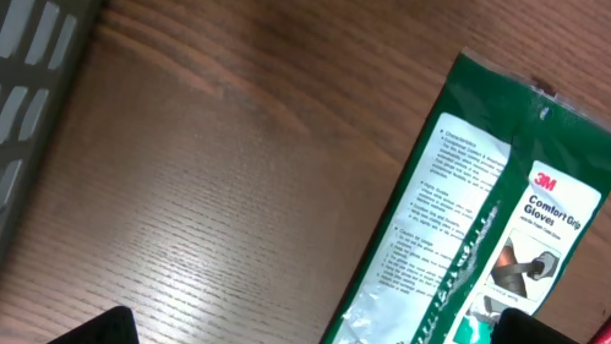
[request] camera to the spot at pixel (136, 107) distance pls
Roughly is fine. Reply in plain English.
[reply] The distance from the camera to the spot at pixel (136, 107) is 24 centimeters.
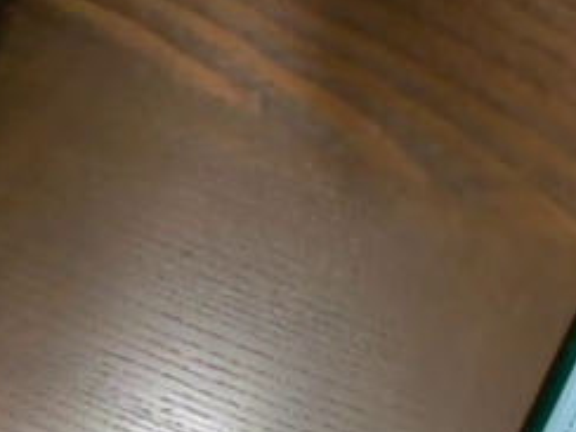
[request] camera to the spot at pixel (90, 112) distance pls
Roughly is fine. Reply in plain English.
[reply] The distance from the camera to the spot at pixel (90, 112) is 26 centimeters.
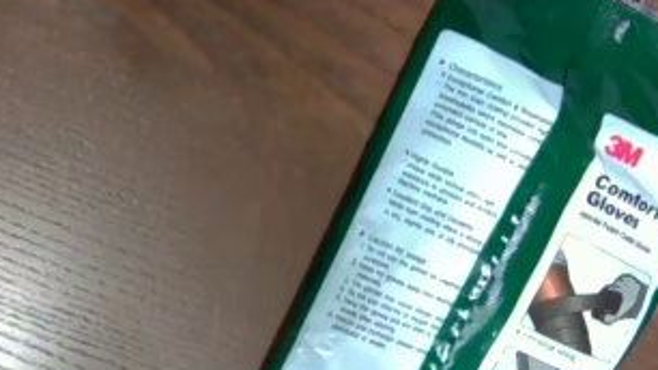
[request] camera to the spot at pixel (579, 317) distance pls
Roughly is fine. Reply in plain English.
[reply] The distance from the camera to the spot at pixel (579, 317) is 28 centimeters.
